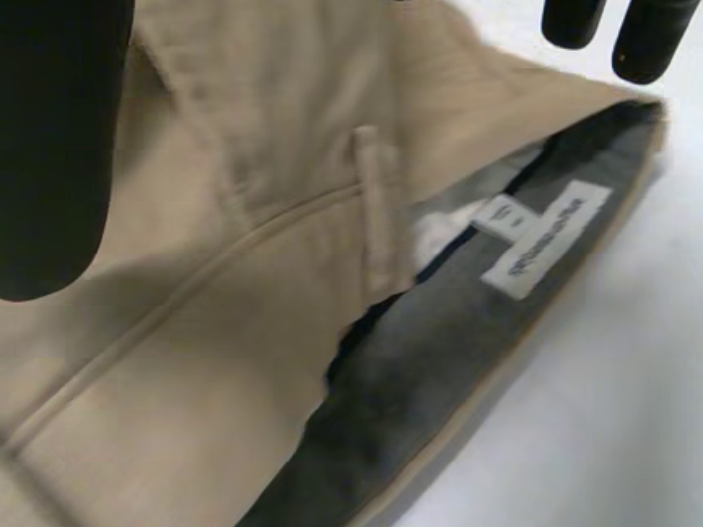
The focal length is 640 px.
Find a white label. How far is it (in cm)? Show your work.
Pixel: (557, 231)
Opposite edges: (533, 224), (565, 252)
Span in the image = sqrt((565 - 533)**2 + (252 - 224)**2) = 43 px
True span ~ 1.6 cm
Depth = focal length * true span / span in the image = 640 * 1.6 / 43 = 23.8 cm
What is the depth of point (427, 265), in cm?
23.4
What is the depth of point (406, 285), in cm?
22.3
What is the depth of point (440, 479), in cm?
18.1
